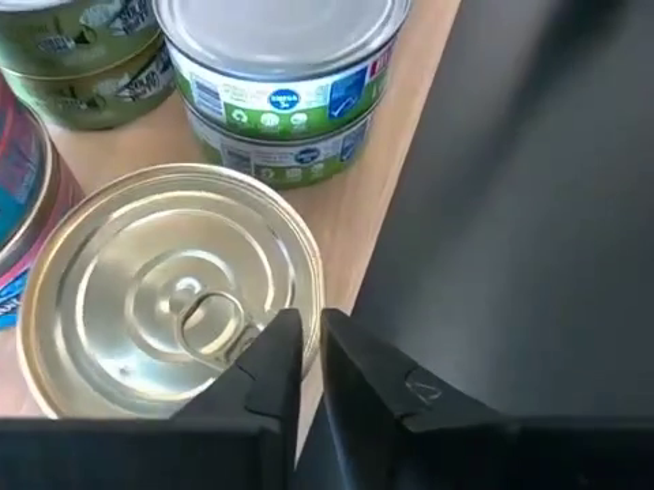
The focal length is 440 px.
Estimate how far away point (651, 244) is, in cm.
31.7
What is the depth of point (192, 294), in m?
0.130
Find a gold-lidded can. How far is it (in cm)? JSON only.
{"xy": [172, 294], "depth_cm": 13.0}
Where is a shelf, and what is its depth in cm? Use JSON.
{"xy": [410, 123], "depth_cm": 20.6}
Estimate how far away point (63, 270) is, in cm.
12.6
